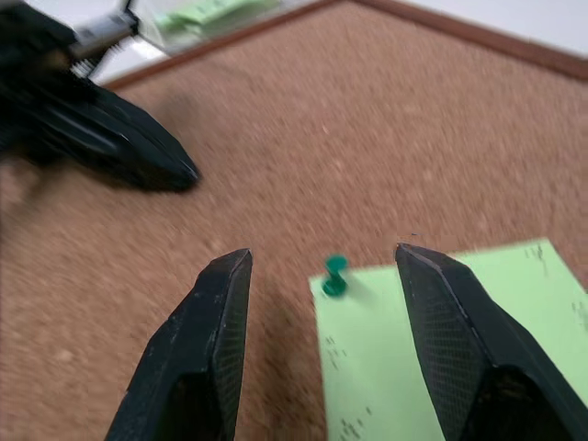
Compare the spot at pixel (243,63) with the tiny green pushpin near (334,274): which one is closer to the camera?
the tiny green pushpin near (334,274)
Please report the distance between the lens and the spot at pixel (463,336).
6.7 centimetres
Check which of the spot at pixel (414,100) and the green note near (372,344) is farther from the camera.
the spot at pixel (414,100)
